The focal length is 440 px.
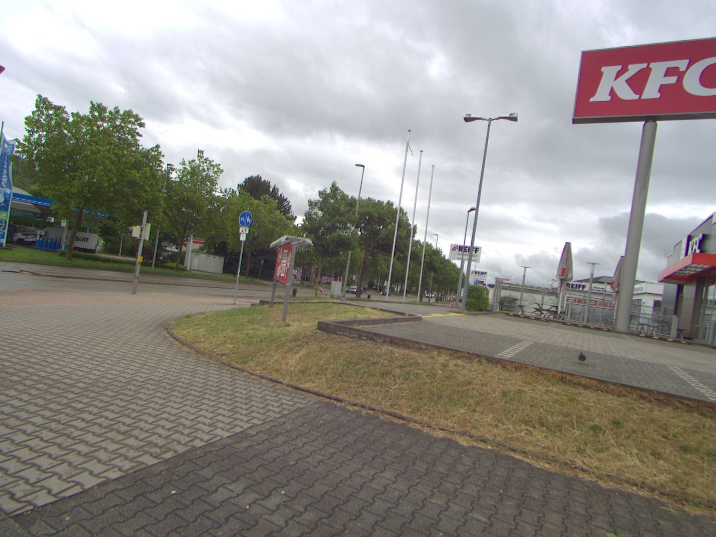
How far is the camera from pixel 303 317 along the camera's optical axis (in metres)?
9.67

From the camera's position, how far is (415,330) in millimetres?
8523

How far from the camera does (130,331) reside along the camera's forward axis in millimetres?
7727

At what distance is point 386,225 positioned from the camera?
3848cm

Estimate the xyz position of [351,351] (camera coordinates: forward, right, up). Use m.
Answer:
(6.07, -0.09, -1.11)

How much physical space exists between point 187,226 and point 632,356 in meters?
44.7

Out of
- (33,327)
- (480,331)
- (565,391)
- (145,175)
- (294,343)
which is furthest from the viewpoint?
(145,175)

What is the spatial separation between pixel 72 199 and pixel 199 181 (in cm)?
1481

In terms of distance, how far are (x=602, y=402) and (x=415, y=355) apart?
2.17 meters

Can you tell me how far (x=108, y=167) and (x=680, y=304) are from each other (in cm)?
3760

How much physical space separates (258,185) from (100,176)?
43143 mm

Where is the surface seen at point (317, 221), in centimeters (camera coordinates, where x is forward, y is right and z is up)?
(2912, -269, 298)

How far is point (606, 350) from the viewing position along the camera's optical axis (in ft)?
32.6

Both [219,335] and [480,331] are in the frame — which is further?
[480,331]

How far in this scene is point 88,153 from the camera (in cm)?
3020

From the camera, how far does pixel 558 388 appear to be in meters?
5.11

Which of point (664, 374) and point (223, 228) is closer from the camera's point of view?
point (664, 374)

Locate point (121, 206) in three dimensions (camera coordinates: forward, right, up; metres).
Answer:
(32.12, -17.61, 4.43)

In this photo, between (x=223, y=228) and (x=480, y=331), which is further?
(x=223, y=228)

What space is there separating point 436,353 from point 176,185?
46.4 metres

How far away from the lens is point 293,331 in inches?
289

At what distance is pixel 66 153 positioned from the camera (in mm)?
31575

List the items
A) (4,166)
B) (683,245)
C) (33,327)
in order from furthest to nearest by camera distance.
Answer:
(4,166) → (683,245) → (33,327)
